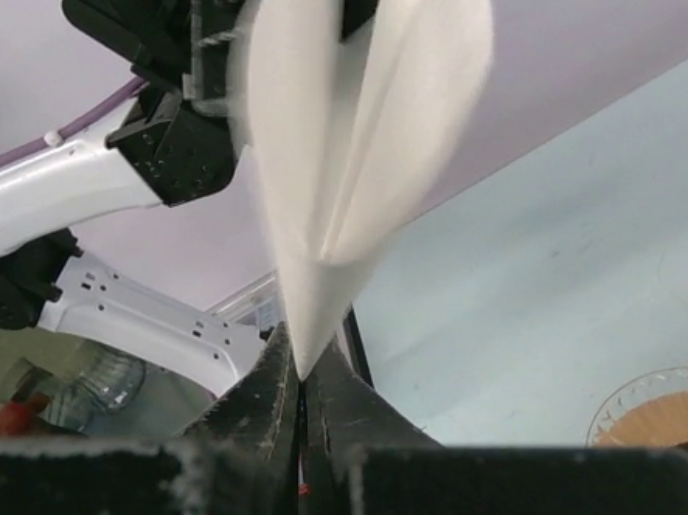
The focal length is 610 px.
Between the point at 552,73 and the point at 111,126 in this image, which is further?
the point at 552,73

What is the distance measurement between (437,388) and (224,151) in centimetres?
39.1

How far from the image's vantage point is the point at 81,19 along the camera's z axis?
30.1 centimetres

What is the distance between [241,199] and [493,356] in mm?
405

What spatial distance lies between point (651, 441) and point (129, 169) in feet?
1.130

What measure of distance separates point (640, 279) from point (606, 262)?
41 mm

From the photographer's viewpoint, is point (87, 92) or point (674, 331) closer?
point (674, 331)

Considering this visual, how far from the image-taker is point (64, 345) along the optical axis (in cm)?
93.0

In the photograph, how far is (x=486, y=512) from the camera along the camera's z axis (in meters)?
0.032

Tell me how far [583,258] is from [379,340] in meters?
0.240

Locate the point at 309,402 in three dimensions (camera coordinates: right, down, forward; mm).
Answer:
(-5, 23, 96)

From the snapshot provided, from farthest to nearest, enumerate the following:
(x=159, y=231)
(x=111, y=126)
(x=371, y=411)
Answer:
1. (x=159, y=231)
2. (x=111, y=126)
3. (x=371, y=411)

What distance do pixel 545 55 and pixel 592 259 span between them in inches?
11.53

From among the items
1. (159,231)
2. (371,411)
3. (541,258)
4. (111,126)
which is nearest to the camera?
(371,411)

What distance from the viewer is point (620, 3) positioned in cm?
74.7

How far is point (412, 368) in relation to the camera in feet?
2.186

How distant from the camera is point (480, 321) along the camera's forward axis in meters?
0.658

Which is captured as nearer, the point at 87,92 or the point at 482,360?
the point at 482,360

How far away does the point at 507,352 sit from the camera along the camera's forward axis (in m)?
0.616

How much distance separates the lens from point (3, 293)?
18.18 inches

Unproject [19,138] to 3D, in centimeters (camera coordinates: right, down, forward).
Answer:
(-39.8, -14.6, 71.9)

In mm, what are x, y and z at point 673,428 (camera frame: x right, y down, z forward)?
(187, 98, 354)

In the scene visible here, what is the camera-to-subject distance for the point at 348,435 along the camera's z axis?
80mm
